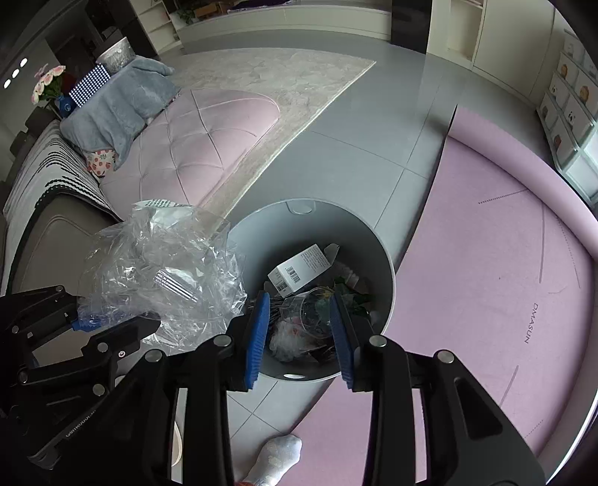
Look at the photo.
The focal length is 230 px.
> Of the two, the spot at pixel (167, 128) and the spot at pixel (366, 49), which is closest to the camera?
The spot at pixel (167, 128)
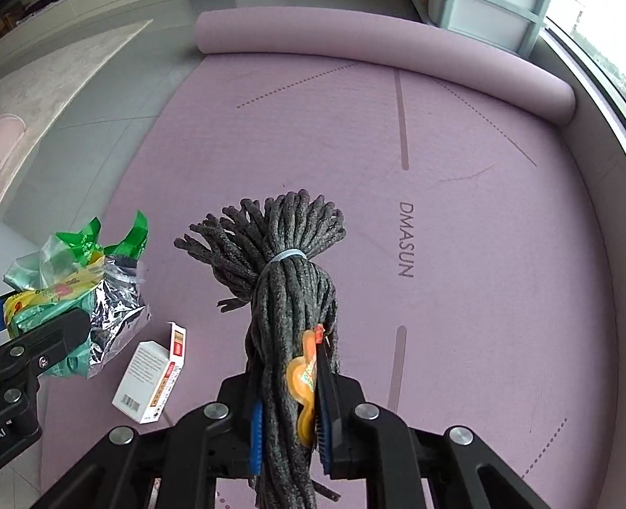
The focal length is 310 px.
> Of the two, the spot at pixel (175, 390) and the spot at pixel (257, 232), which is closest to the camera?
The spot at pixel (257, 232)
